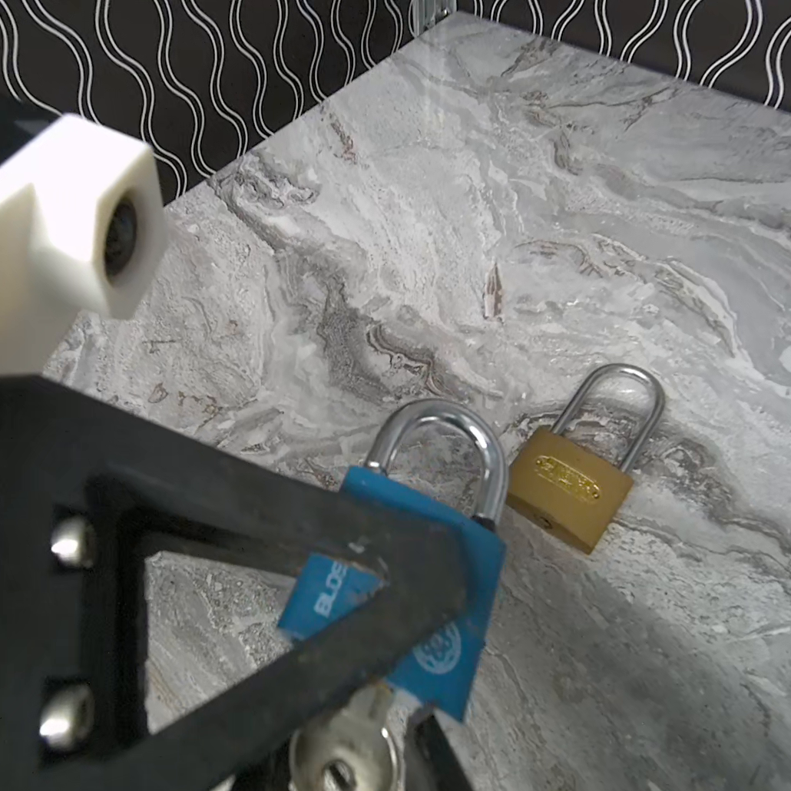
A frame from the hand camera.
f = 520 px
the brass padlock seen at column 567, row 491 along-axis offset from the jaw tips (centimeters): 17
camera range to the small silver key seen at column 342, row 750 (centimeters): 9
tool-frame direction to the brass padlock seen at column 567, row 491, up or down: down
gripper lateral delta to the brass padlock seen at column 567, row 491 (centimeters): right by 12
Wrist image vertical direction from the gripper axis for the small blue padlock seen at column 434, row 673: up
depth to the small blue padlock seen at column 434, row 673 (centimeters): 9
